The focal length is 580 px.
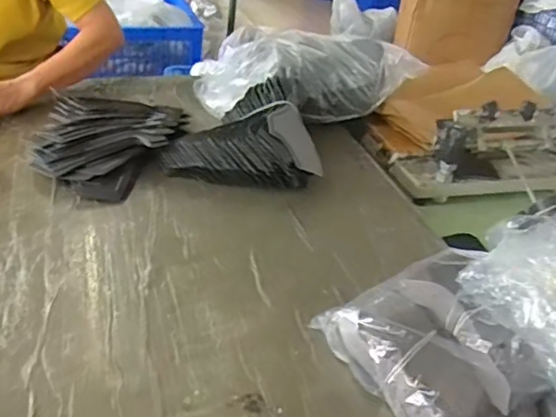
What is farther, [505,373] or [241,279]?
[241,279]

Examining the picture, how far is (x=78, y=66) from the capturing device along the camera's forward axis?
1067 mm

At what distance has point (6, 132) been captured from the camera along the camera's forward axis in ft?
3.166

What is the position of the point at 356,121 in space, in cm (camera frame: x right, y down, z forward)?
(15.0, -16.5, 109.7)

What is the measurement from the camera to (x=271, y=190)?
35.05 inches

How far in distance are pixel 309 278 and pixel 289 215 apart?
0.448ft

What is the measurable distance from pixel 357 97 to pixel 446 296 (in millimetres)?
543

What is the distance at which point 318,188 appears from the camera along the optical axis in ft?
2.953

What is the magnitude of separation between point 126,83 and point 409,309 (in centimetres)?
84.2

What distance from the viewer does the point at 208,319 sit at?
0.660 metres

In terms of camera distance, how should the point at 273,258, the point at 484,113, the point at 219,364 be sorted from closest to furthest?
the point at 219,364
the point at 273,258
the point at 484,113

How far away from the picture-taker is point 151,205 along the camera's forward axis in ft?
2.732

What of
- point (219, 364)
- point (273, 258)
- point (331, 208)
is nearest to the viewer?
point (219, 364)

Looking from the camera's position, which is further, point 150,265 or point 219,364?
point 150,265

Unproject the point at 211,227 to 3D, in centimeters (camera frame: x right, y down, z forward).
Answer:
(-9.2, 2.7, 80.9)

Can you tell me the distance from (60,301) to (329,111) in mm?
588

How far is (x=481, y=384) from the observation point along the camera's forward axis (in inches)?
21.32

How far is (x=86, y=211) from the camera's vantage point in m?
0.814

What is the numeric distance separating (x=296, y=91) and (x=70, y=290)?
527mm

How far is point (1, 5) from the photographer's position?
3.542 ft

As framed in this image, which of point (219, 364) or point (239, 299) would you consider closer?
point (219, 364)

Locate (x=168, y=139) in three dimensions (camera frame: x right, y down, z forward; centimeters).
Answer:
(-16.8, -10.6, 89.4)

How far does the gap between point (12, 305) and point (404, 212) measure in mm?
532
